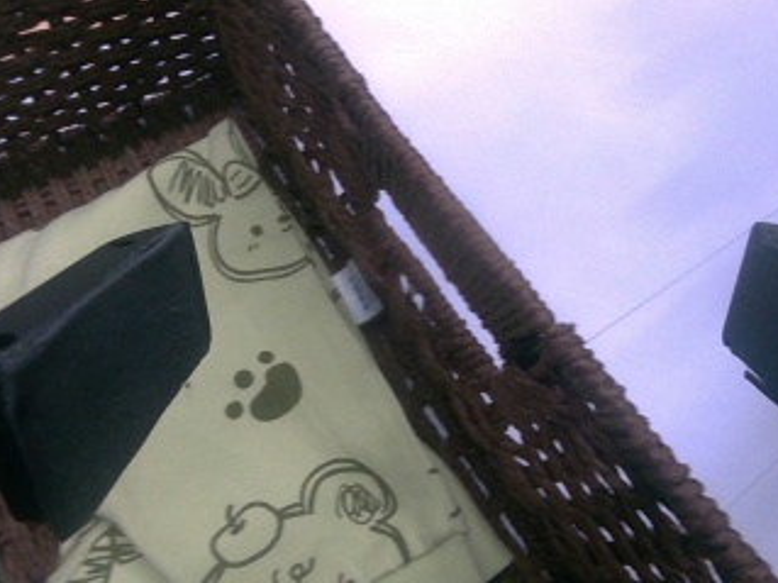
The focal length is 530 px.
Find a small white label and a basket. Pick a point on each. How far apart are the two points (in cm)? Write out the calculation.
Small white label: pixel (362, 303), depth ≈ 23.4 cm
Basket: pixel (79, 86), depth ≈ 24.9 cm
Difference in the image plane ≈ 17.1 cm
Depth difference = 24.9 − 23.4 = 1.5 cm
Distance = √(difference in the image plane² + depth difference²) = √(17.1² + 1.5²) = 17.2 cm
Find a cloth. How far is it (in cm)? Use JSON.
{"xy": [284, 486], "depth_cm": 18.3}
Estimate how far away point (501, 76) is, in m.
0.327
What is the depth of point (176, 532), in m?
0.168
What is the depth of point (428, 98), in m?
0.312
